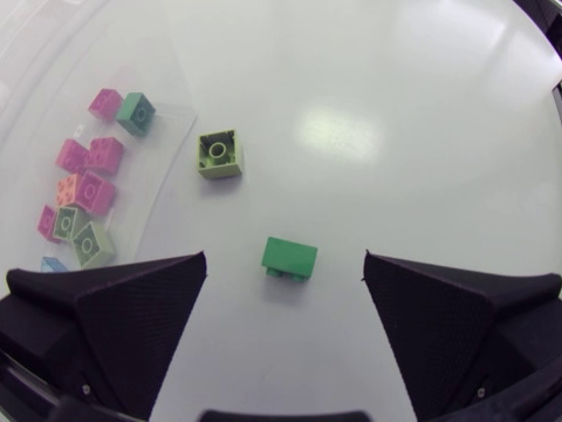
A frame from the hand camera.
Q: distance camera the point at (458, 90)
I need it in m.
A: 0.218
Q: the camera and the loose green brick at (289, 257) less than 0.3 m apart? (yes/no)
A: Yes.
